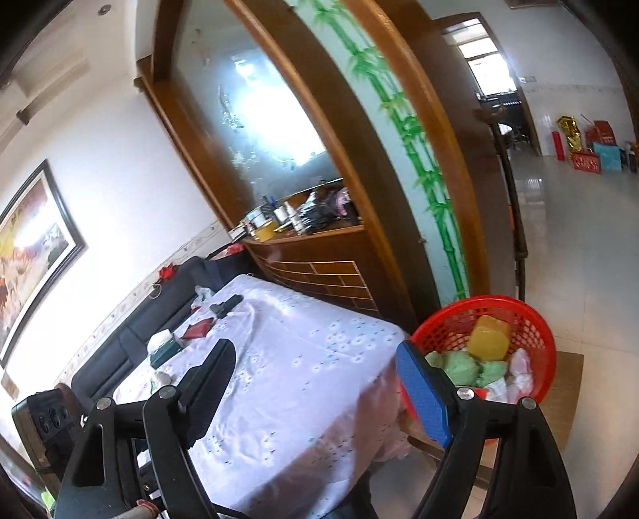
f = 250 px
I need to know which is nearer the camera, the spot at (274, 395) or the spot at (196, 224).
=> It looks like the spot at (274, 395) is nearer.
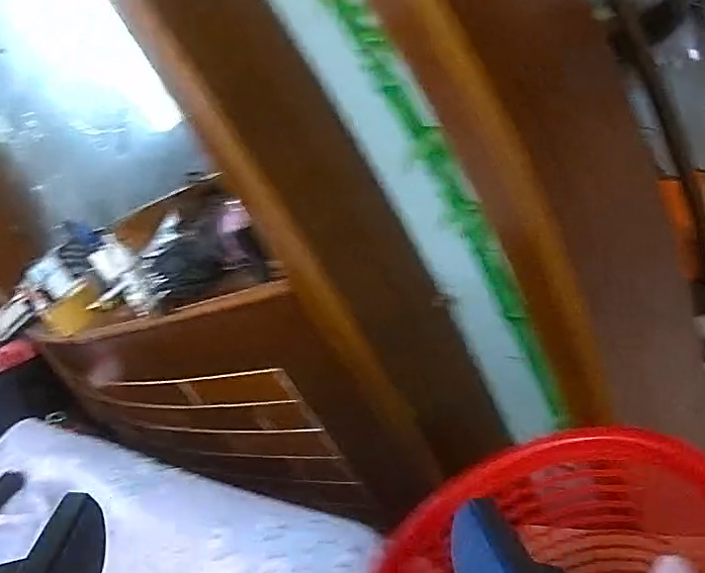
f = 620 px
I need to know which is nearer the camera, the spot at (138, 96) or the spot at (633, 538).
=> It looks like the spot at (633, 538) is nearer.
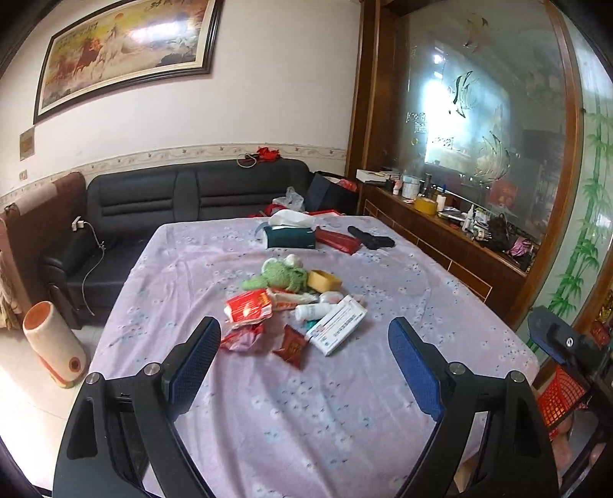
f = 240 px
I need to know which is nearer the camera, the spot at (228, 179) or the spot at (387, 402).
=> It looks like the spot at (387, 402) is nearer.
